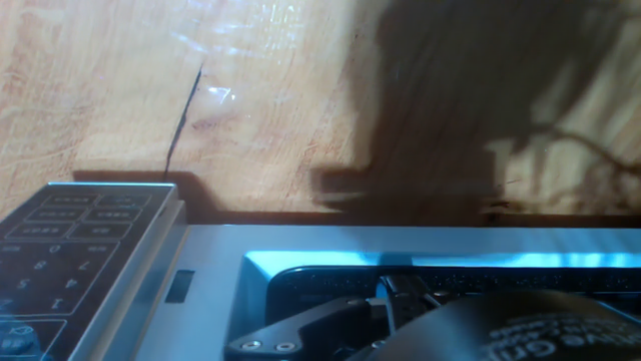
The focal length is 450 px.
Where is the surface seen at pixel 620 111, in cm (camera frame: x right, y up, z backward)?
(20.2, 4.9, -31.3)

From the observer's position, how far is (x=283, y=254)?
0.908 feet

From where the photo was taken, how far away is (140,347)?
198mm

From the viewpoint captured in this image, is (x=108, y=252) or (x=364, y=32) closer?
(x=108, y=252)

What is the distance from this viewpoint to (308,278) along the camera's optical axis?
28.1 cm

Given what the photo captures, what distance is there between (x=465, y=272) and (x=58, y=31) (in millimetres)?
287

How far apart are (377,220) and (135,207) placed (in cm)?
16.8

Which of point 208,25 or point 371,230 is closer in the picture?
point 208,25

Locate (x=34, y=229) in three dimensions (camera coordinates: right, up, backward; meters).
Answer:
(-0.147, -0.023, -0.228)

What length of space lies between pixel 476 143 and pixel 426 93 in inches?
2.09

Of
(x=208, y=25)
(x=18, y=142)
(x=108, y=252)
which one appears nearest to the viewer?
(x=108, y=252)

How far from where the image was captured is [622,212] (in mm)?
350

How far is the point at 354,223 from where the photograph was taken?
337mm

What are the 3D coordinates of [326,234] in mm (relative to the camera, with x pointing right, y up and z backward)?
(-1, -34, -296)

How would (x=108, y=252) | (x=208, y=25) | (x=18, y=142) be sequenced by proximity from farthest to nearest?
1. (x=18, y=142)
2. (x=208, y=25)
3. (x=108, y=252)

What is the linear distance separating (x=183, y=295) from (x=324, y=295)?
0.090 m

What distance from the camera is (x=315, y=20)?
0.902ft

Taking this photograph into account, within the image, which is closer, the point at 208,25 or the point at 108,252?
the point at 108,252

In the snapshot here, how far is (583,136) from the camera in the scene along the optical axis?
32.0 cm

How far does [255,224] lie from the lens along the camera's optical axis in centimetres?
33.1

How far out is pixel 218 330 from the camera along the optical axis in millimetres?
212

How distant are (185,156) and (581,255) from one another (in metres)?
0.266

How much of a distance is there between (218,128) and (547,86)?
0.720 ft
